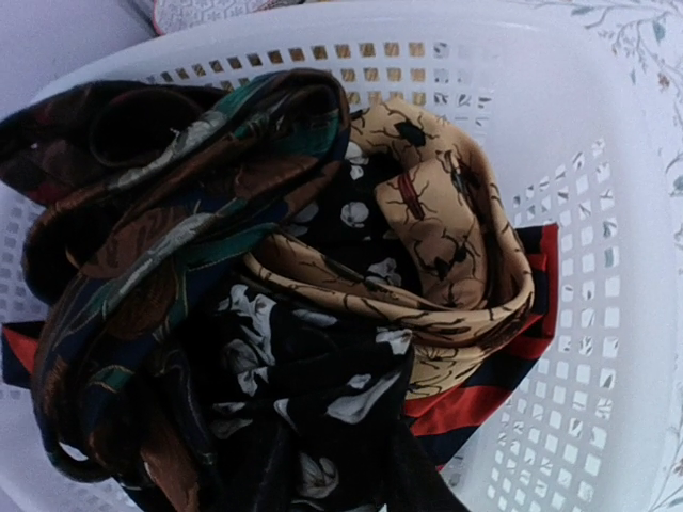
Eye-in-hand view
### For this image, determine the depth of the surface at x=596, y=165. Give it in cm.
10.8 cm from the camera.

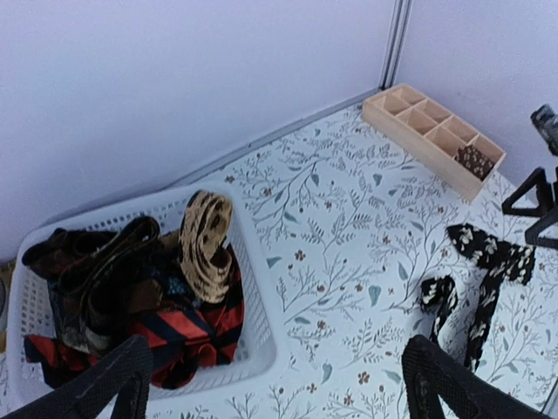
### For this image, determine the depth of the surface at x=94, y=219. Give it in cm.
35.3 cm from the camera.

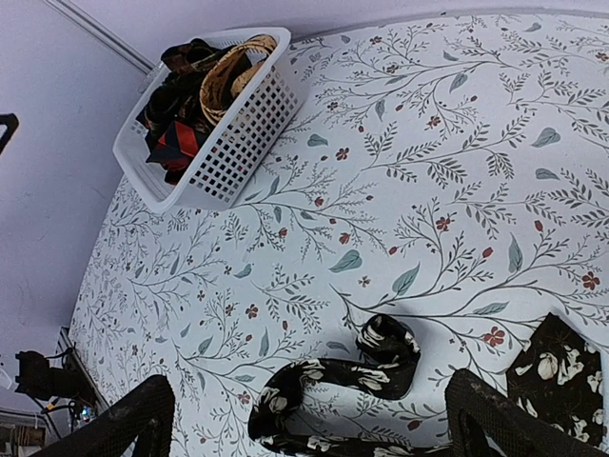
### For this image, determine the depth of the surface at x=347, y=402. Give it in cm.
25.3 cm from the camera.

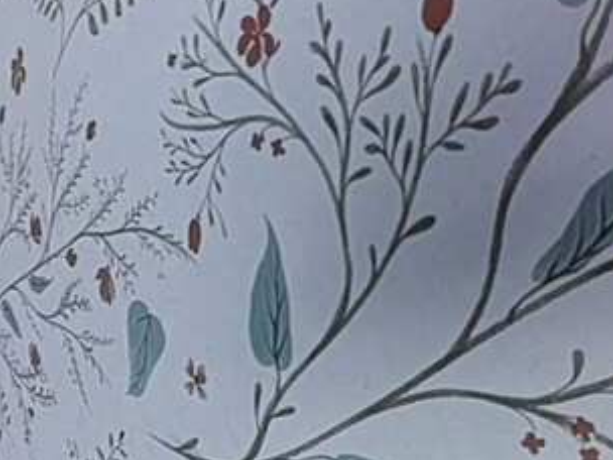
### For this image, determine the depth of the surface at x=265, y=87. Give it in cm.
14.6 cm from the camera.

